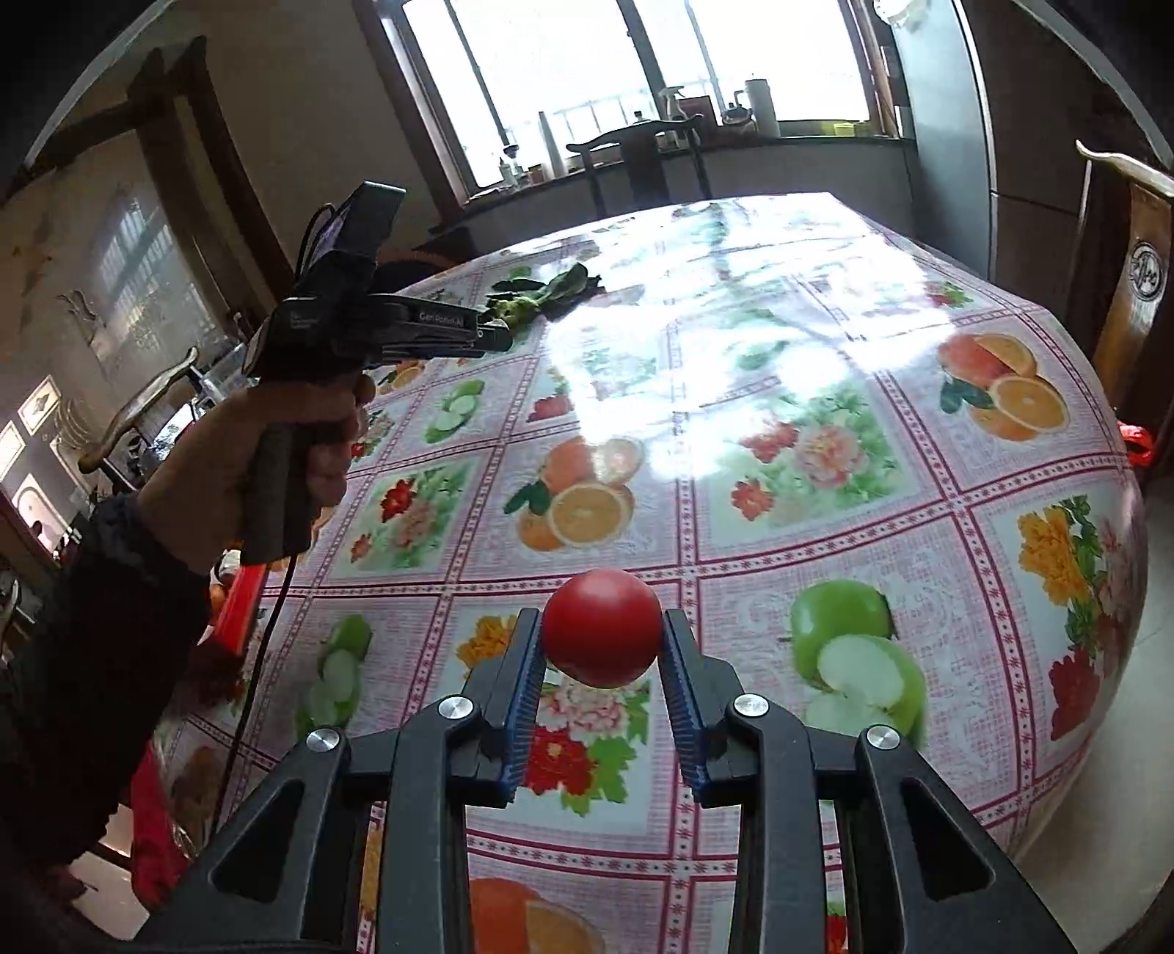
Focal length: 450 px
Query: Is the red tomato at (601,621) wider than 0.6 inches across?
Result: Yes
Query: camera frame: the location of the red tomato at (601,621) relative to the orange tangerine at (588,514), as left/right, up/down, forward/back distances?
Result: Right by 0.2 inches / down by 0.9 inches / back by 5.3 inches
